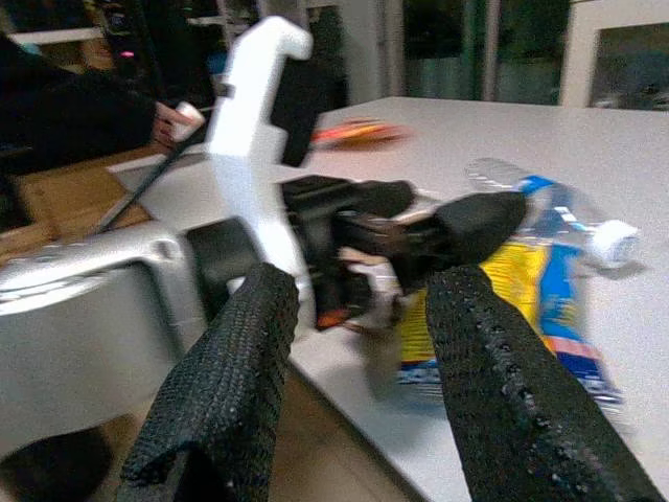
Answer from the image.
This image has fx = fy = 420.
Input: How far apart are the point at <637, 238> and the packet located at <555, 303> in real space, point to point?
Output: 14.5 centimeters.
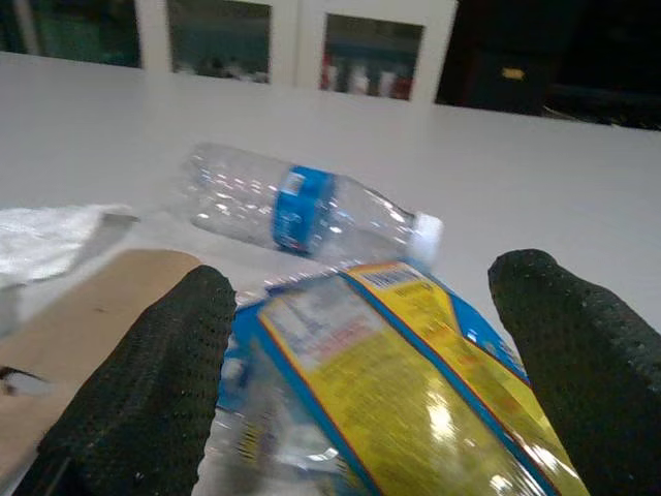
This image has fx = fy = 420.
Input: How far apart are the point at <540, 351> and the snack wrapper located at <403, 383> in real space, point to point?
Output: 5.7 centimeters.
